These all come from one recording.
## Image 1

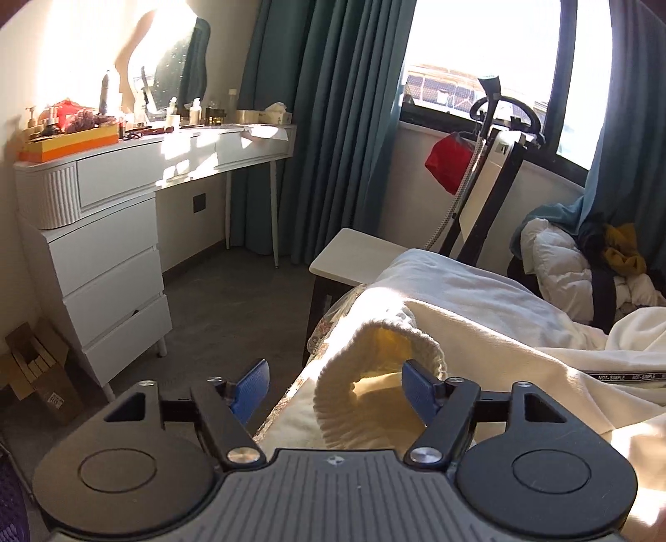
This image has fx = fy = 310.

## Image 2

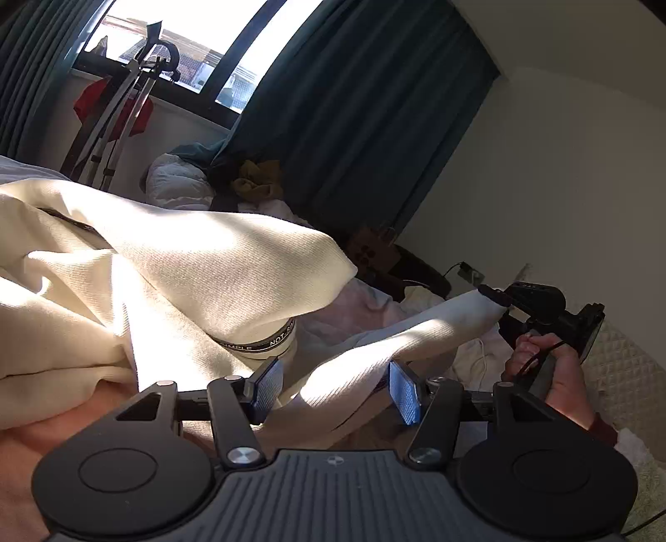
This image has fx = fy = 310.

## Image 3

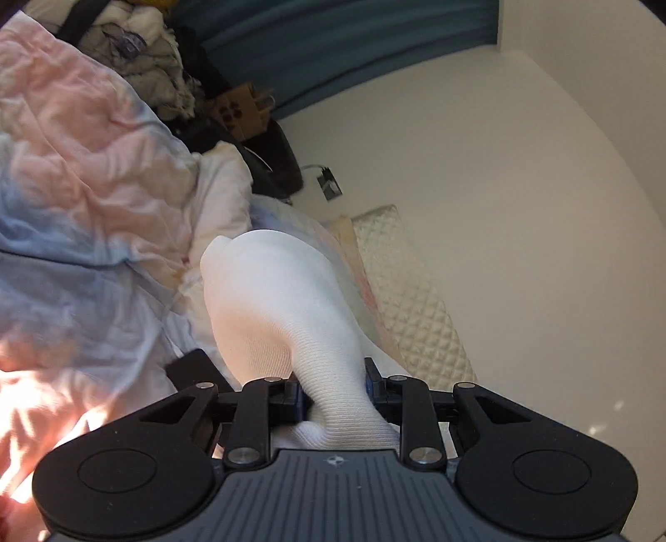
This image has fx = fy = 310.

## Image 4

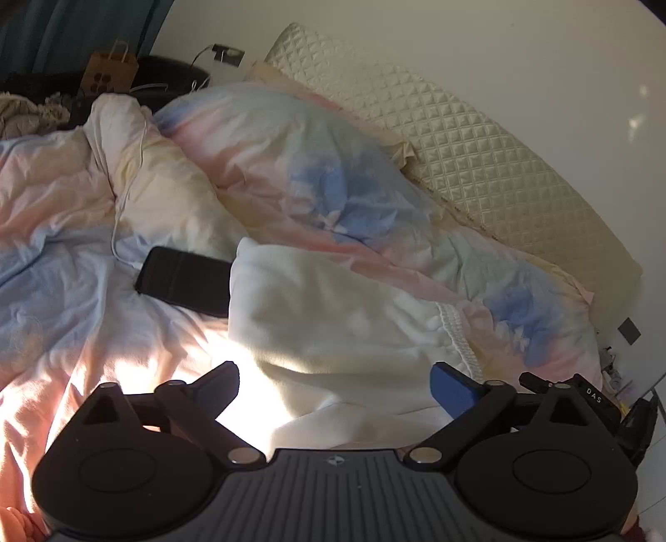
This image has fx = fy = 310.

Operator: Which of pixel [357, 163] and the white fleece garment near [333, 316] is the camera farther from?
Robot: Pixel [357, 163].
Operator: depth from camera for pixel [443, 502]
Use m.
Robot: Approximately 0.046m.
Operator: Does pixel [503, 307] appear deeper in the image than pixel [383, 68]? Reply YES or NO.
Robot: NO.
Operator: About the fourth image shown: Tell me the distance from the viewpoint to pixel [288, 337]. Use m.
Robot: Approximately 0.262m.
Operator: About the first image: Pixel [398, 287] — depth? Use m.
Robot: Approximately 0.437m.
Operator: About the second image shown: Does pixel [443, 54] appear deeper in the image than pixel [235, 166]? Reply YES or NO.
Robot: YES.
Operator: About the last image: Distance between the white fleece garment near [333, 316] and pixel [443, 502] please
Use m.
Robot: Approximately 0.264m.
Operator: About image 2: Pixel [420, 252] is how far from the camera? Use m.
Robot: Approximately 2.024m.
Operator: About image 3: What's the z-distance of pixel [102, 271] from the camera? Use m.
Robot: Approximately 0.335m.
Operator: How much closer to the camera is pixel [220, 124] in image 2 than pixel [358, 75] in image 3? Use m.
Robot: 0.245m.
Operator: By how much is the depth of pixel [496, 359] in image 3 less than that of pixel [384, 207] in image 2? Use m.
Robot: 0.925m.
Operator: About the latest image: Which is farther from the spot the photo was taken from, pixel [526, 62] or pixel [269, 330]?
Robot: Pixel [526, 62].
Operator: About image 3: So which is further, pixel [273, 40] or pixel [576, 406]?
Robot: Pixel [273, 40].
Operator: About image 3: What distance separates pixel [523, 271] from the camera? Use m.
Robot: Approximately 1.138m.
